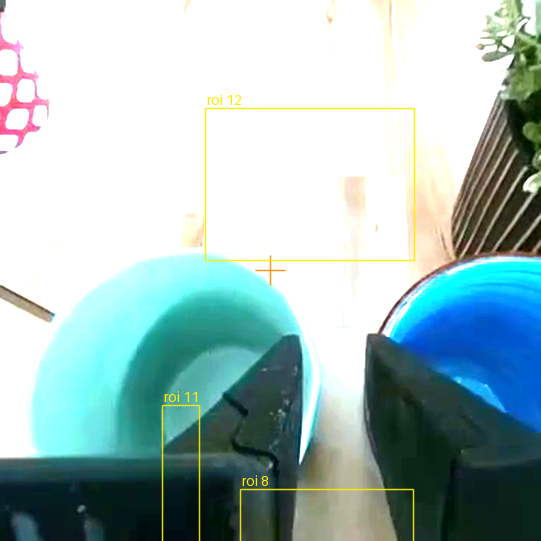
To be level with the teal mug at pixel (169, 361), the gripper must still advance 8 cm.
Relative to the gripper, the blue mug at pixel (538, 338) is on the right.
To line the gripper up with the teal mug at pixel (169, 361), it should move 6 cm left and 5 cm down.
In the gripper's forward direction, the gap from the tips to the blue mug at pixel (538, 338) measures 5 cm.
